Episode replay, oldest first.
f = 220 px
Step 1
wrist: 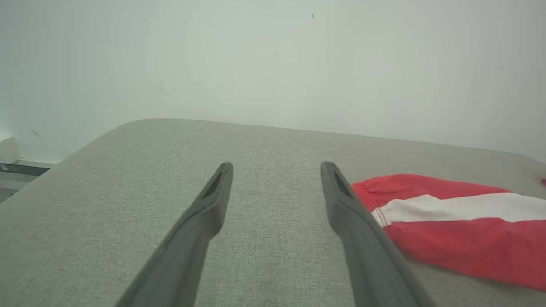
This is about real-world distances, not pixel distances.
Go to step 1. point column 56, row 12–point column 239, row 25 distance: 48.5cm
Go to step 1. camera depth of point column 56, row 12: 55.2cm
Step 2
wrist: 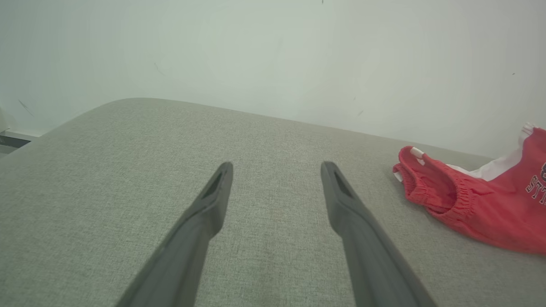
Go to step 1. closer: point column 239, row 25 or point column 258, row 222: Point column 258, row 222
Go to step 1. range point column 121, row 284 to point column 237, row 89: 55.3cm
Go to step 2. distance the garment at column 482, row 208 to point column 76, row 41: 90.7cm
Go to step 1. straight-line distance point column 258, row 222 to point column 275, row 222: 1.9cm
